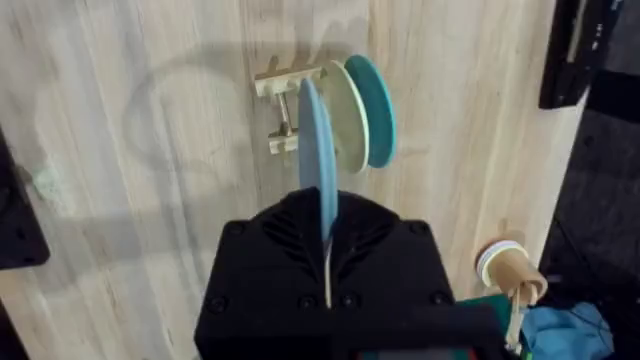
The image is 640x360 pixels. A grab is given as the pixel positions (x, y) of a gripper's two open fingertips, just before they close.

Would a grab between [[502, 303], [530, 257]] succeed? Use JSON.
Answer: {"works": true}

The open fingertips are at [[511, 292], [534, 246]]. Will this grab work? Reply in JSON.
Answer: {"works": false, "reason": "finger_hits_object"}

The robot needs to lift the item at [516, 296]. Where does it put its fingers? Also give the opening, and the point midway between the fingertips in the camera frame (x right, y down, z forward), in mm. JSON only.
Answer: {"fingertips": [[499, 302], [529, 257]], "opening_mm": 84, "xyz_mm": [277, 154, 534]}

